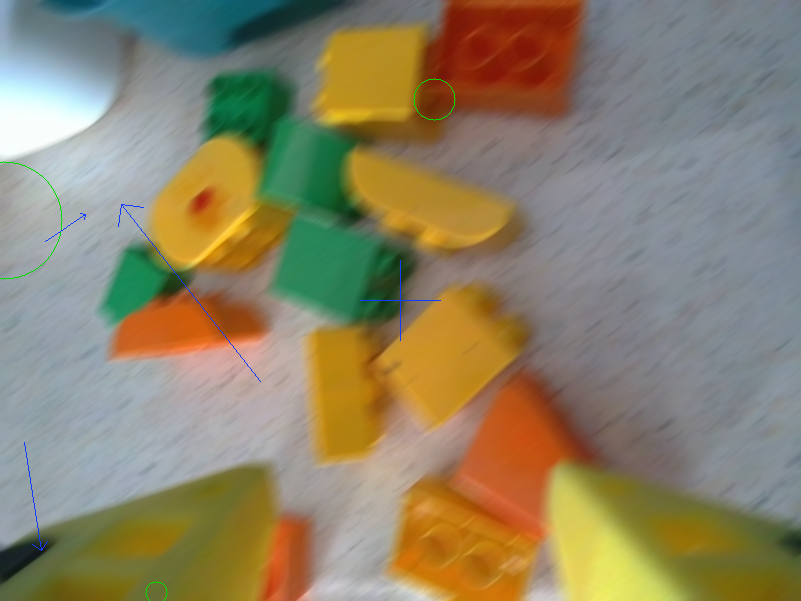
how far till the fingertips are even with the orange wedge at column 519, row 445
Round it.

Estimated 5 cm.

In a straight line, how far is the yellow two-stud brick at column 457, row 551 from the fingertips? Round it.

9 cm.

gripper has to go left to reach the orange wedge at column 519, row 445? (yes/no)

No.

